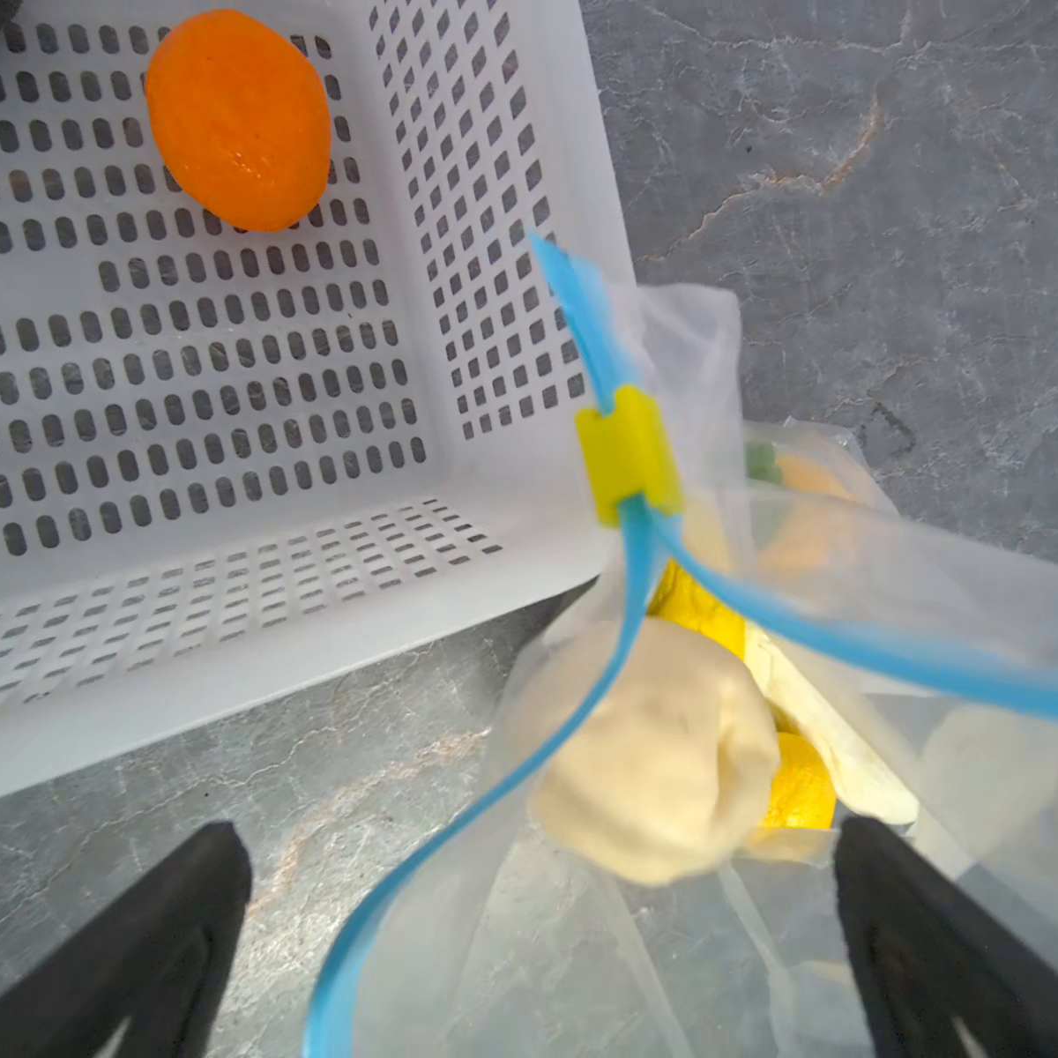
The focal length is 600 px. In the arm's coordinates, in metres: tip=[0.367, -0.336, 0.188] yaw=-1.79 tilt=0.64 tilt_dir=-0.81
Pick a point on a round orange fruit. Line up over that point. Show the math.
Round orange fruit: pixel (238, 104)
Going straight down, the gripper lands at: (366, 674)
Offset right in the image ~ -0.050 m
Offset up in the image ~ 0.182 m
Image right, in the arm's axes = (cos(yaw), sin(yaw)) = (cos(-1.79), sin(-1.79)) = (-0.217, -0.976)
Image up, in the arm's axes = (-sin(yaw), cos(yaw)) = (0.976, -0.217)
Move = offset right * image right + offset up * image up = -0.050 * (-0.217, -0.976) + 0.182 * (0.976, -0.217) = (0.188, 0.009) m
Target = tip + move = (0.367, -0.336) + (0.188, 0.009) = (0.555, -0.327) m
Length of the move = sqrt(0.188**2 + 0.009**2) = 0.188 m
Lined up before moving (within 0.02 m)? 0.188 >= 0.02, so no
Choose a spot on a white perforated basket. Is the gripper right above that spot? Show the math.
White perforated basket: pixel (97, 465)
Going straight down, the gripper lands at: (366, 674)
Offset right in the image ~ -0.096 m
Offset up in the image ~ 0.077 m
Image right, in the arm's axes = (cos(yaw), sin(yaw)) = (cos(-1.79), sin(-1.79)) = (-0.217, -0.976)
Image up, in the arm's axes = (-sin(yaw), cos(yaw)) = (0.976, -0.217)
Move = offset right * image right + offset up * image up = -0.096 * (-0.217, -0.976) + 0.077 * (0.976, -0.217) = (0.096, 0.077) m
Target = tip + move = (0.367, -0.336) + (0.096, 0.077) = (0.463, -0.259) m
Length of the move = sqrt(0.096**2 + 0.077**2) = 0.123 m
Lined up (within 0.02 m)? 0.123 >= 0.02, so no
